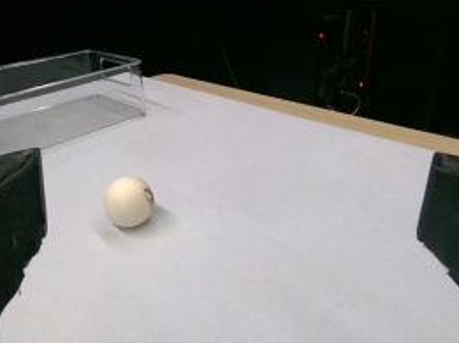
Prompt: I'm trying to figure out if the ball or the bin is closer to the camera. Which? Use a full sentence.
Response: Looking at the ball and the bin, the camera sits closer to the ball.

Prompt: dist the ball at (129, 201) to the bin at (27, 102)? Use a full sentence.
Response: The vector from the ball to the bin has a length of 0.209 meters.

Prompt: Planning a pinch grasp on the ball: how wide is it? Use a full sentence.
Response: A gripper closing on the ball needs an opening of about 0.039 meters.

